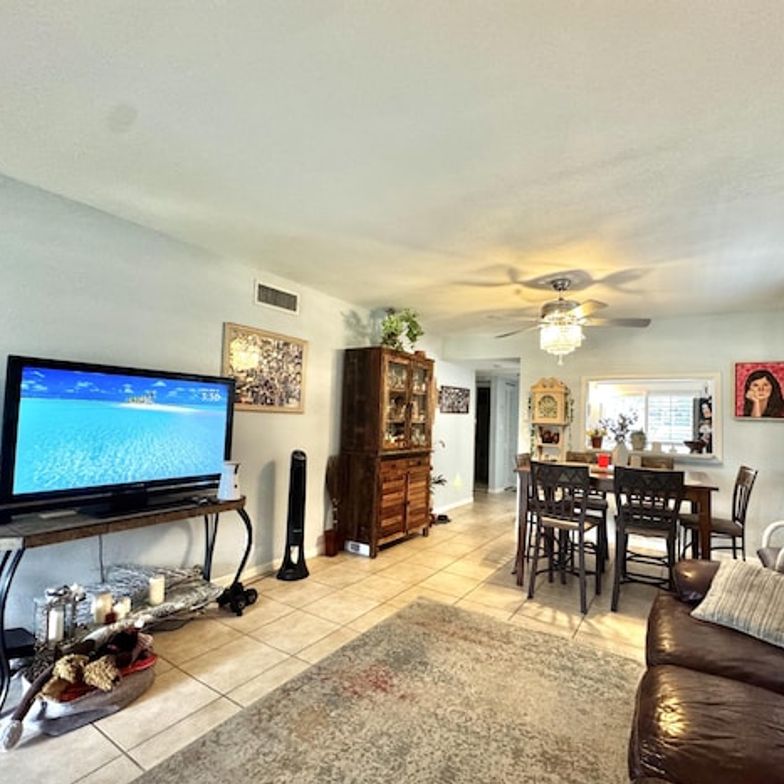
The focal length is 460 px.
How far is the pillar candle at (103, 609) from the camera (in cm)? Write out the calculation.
Edge pixels: (102, 590), (102, 625)
Real size ~ 17.2 cm
Size in pixels = 625 - 590 = 35 px
Distance = focal length * real size / size in pixels = 460 * 17.2 / 35 = 226.1 cm
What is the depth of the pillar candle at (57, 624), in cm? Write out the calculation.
Edge pixels: (56, 605), (55, 643)
Real size ~ 17.8 cm
Size in pixels = sqrt((56 - 55)**2 + (643 - 605)**2) = 38 px
Distance = focal length * real size / size in pixels = 460 * 17.8 / 38 = 215.5 cm
